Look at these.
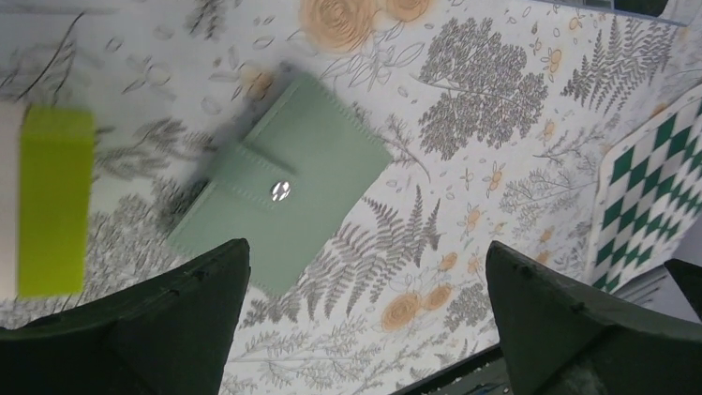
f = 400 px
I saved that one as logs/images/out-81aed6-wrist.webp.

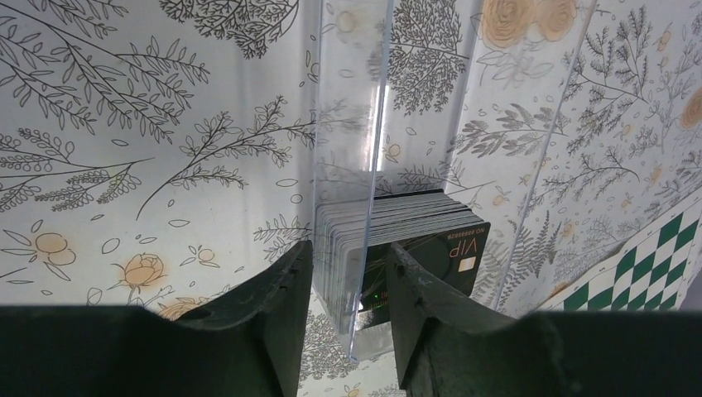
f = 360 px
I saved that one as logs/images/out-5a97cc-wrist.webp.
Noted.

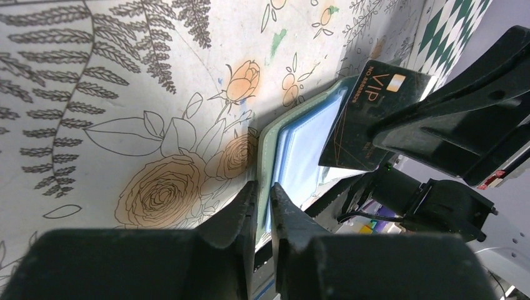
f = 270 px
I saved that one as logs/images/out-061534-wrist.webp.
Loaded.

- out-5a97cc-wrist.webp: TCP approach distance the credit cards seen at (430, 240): 1.9 cm
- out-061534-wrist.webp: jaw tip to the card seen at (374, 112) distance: 9.6 cm
